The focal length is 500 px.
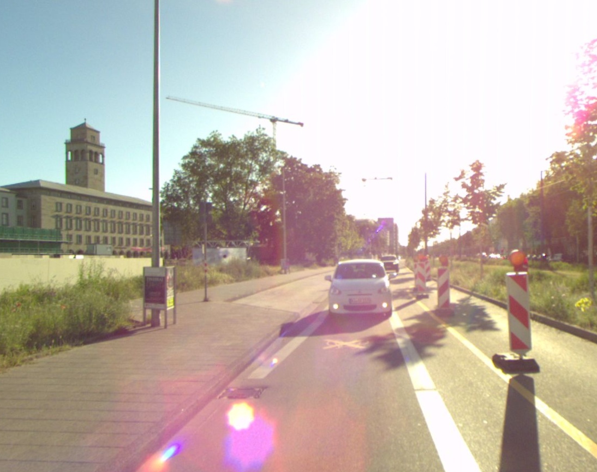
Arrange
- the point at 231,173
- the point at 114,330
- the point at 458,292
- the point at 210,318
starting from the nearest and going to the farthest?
the point at 114,330 < the point at 210,318 < the point at 458,292 < the point at 231,173

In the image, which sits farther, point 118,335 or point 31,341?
point 118,335

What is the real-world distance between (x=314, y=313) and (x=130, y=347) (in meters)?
6.82

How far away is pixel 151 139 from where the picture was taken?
10860 mm

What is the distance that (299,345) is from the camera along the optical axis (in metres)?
9.78

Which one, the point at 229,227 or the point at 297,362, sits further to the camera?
the point at 229,227

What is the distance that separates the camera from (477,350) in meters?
8.03

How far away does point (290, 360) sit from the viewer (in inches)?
325

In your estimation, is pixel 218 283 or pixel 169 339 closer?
pixel 169 339

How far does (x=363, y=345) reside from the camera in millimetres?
9176

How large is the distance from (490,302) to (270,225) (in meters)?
62.8

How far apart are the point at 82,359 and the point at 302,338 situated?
414cm

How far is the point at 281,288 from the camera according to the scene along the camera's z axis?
25332 mm

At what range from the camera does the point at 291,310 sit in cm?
1607

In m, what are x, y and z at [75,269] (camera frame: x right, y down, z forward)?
(-6.99, 1.12, 16.84)

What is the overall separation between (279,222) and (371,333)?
62.9 m

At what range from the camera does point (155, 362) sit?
7.95m

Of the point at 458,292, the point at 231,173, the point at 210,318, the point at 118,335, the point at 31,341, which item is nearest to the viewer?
the point at 31,341

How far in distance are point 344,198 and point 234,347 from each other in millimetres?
58721

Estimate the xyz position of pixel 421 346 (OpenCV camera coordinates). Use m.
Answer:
(2.27, 2.00, 8.72)

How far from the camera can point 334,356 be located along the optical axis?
8.20 meters

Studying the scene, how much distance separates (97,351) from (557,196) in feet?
247

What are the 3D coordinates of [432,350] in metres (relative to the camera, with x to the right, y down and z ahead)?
(2.34, 1.97, 8.23)
